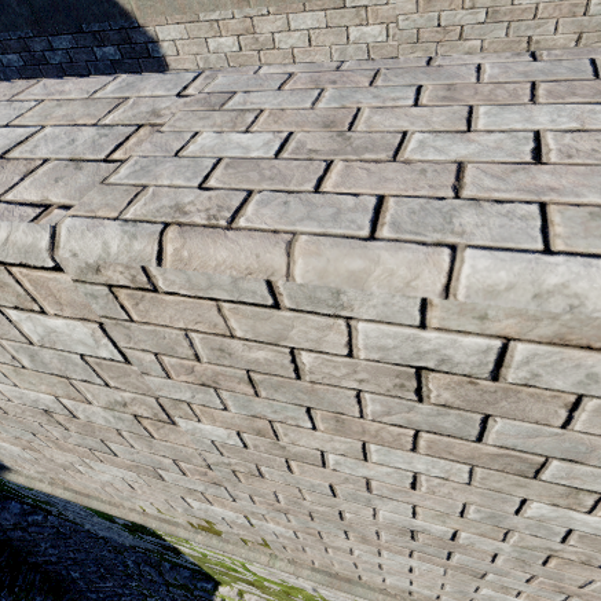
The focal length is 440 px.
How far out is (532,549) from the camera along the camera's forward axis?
138 cm

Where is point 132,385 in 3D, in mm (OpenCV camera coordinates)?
(-536, 272, 1424)

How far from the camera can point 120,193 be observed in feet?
3.42

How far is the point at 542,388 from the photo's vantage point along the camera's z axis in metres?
0.80

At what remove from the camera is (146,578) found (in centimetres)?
1048

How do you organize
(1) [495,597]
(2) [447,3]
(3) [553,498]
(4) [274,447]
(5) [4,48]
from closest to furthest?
(3) [553,498] < (4) [274,447] < (1) [495,597] < (2) [447,3] < (5) [4,48]

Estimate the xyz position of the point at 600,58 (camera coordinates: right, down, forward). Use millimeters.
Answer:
(782, -631, 1122)

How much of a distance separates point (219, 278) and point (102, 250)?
0.93 ft

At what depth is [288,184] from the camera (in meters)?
0.95

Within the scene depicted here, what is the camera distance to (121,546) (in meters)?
9.86

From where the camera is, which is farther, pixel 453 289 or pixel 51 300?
pixel 51 300

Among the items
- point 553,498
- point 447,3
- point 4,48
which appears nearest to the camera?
point 553,498

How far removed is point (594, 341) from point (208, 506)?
2172 mm

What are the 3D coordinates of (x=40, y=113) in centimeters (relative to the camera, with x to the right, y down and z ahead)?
(-90, -65, 154)

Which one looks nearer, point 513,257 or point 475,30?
point 513,257

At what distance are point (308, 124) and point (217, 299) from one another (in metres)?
0.54

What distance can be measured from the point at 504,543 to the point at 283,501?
844 millimetres

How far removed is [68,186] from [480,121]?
1015 mm

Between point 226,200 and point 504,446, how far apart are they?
83cm

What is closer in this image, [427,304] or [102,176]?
[427,304]

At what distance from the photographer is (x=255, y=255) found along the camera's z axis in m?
0.83

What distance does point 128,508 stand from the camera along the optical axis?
3.10 metres

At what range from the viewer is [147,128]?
1.30 m
